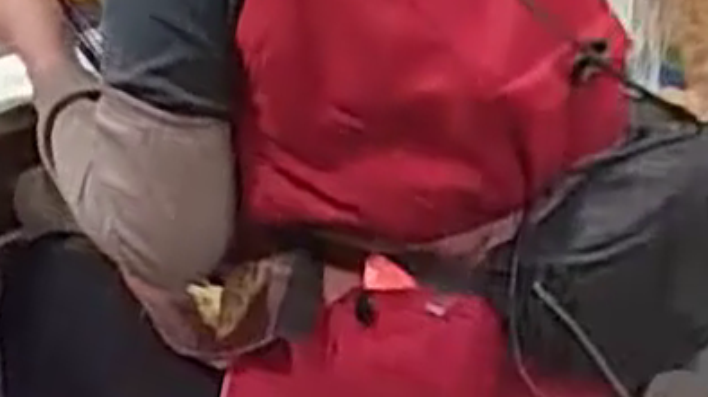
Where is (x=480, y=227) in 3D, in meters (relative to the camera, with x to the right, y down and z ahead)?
(0.081, 0.018, 0.870)

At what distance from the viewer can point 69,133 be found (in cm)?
99.0

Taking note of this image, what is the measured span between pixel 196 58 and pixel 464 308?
23.5cm

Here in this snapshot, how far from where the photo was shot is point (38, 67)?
1016 millimetres

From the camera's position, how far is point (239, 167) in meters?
0.89

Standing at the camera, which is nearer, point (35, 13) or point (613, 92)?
point (613, 92)

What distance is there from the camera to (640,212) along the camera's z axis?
87.9 cm

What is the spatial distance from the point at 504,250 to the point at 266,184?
16.1 cm

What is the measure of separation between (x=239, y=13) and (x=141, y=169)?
0.434 ft

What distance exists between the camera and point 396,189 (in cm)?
86.3

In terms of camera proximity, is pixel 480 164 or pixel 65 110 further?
pixel 65 110

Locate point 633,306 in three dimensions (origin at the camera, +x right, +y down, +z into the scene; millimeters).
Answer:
(174, 67, 851)

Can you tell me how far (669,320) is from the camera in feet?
2.77

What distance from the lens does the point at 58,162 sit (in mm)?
1005

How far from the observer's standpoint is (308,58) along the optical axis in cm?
85.2

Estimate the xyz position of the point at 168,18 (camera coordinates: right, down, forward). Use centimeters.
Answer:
(-11.6, -11.2, 83.5)

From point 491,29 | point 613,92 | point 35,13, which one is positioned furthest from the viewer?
point 35,13

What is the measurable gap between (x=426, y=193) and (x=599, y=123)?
0.479 ft

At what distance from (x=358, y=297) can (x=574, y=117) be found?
19.3 centimetres

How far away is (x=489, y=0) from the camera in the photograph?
0.81 m

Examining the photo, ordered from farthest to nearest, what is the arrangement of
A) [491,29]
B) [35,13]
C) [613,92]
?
[35,13]
[613,92]
[491,29]

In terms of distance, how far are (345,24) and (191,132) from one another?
0.12 metres
